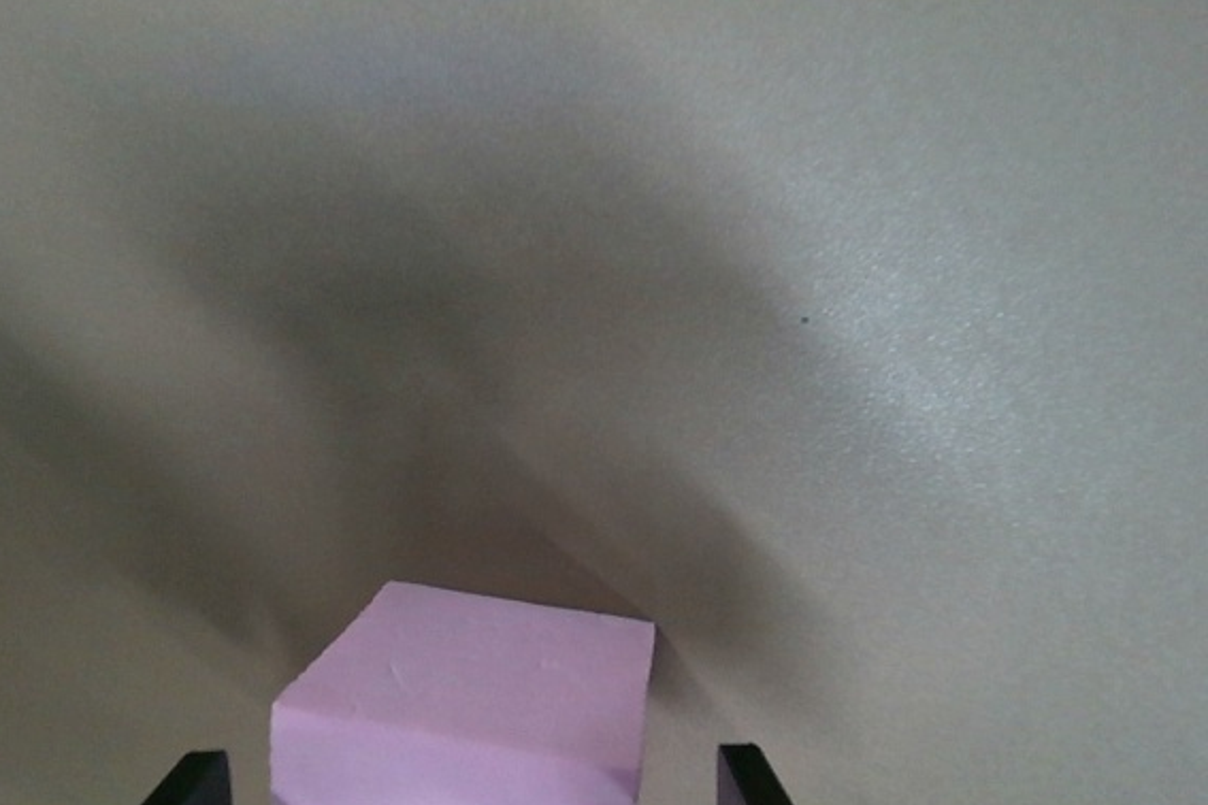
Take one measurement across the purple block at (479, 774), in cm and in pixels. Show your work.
Actual size ≈ 5.9 cm
Edges: (273, 774), (638, 774)
Size in the image = 638 − 273 = 365 px
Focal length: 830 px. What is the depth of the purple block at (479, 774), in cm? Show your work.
Depth = focal length × actual size ÷ size in the image = 830 × 5.9 ÷ 365 = 13.4 cm
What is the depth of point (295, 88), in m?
0.169
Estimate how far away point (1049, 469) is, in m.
0.159
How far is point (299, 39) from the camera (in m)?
0.166
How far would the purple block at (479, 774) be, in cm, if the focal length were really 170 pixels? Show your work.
Depth = focal length × actual size ÷ size in the image = 170 × 5.9 ÷ 365 = 2.7 cm
